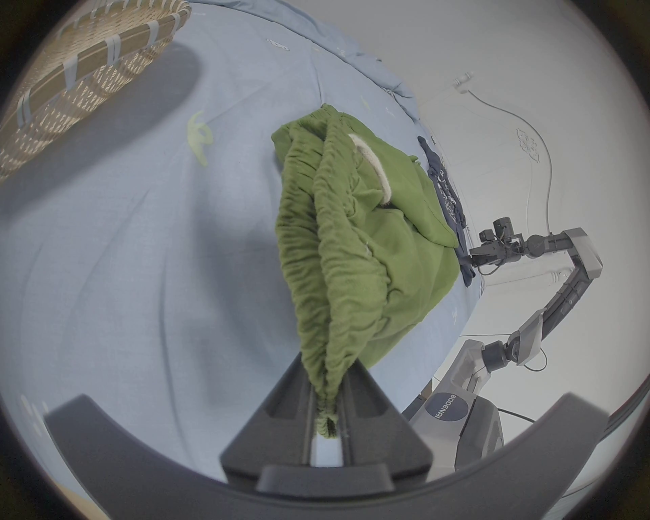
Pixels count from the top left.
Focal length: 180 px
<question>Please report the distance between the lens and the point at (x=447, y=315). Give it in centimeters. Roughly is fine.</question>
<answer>31 cm</answer>
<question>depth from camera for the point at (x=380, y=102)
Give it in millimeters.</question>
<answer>423 mm</answer>
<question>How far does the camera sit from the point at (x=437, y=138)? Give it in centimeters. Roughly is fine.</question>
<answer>92 cm</answer>
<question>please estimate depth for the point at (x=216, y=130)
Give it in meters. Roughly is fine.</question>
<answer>0.11 m</answer>
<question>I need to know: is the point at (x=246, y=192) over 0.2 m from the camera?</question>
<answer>Nope</answer>
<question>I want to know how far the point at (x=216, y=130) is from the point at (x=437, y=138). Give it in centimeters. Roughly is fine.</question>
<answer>138 cm</answer>
